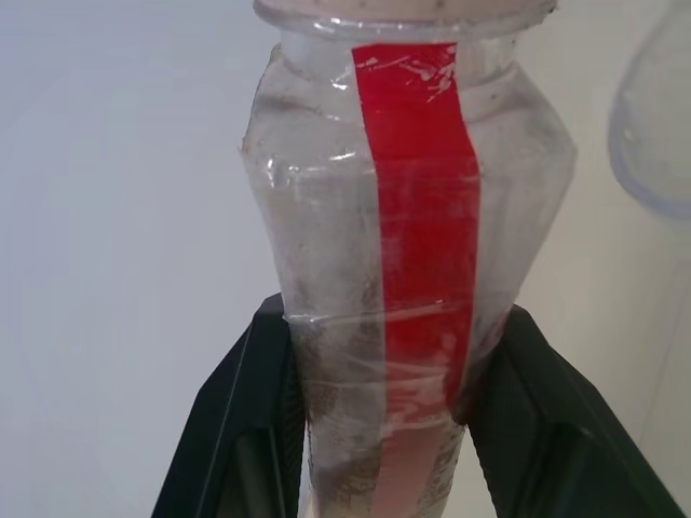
Question: How far away from the viewer does pixel (631, 445) sit? [centimeters] A rough figure will do.
Answer: Roughly 6 cm.

Question: Of pixel (424, 500) and pixel (415, 370), is the latter farther from the camera?
Answer: no

Question: Please report the distance between the lens and pixel (600, 398). [centimeters] A rough figure will do.
Answer: 6 cm from the camera.

Question: What is the depth value of pixel (297, 314)? [centimeters] A rough figure will do.
Answer: About 7 cm.

Question: Any idea how far pixel (268, 312) is from pixel (600, 398)? [centimeters] A rough figure will do.
Answer: 5 cm

